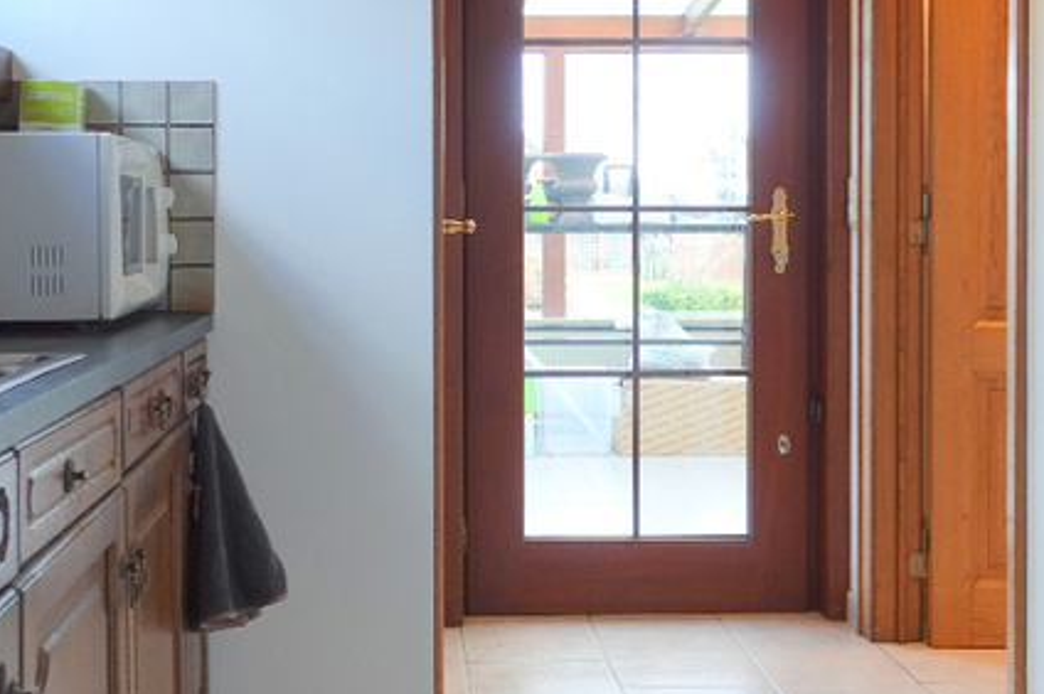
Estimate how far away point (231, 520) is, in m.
2.250
